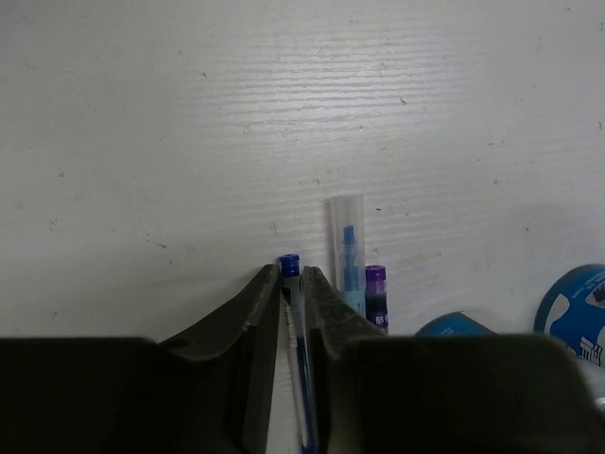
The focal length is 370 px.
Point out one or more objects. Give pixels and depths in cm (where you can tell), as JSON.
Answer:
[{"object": "clear pen", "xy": [349, 250]}, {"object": "blue pen", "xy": [290, 266], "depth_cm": 14.7}]

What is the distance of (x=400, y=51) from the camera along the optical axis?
15.0cm

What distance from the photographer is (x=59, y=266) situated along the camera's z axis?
135mm

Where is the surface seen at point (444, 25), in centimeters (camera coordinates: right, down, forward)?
(5.8, -8.6, 15.2)

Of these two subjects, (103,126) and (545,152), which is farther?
(545,152)

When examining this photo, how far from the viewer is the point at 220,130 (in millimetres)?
141

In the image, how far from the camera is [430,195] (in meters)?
0.16

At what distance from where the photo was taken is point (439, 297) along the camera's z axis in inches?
6.51

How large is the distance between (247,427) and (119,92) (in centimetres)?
12.1

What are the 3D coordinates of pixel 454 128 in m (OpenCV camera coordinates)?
(0.064, -0.045, 0.158)

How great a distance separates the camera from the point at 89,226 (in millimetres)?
136

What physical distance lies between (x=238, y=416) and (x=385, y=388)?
0.04 m

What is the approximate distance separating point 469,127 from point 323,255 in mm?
84

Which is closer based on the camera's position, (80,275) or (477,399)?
(477,399)

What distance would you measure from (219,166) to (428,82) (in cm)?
9.3

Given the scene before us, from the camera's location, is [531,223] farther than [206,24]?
Yes

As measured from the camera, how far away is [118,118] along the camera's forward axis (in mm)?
134

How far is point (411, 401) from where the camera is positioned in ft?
0.10
